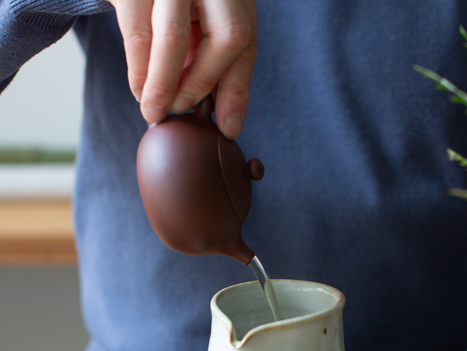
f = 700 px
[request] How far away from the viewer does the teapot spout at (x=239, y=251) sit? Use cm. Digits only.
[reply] 38.2
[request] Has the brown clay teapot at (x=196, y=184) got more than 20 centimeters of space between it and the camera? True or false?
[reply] True.
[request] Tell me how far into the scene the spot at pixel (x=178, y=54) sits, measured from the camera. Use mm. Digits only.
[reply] 352
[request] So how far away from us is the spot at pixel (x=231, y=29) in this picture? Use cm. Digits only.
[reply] 35.7
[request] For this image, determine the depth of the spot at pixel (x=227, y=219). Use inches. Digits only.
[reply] 14.6
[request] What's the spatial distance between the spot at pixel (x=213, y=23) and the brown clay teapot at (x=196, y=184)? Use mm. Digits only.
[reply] 83
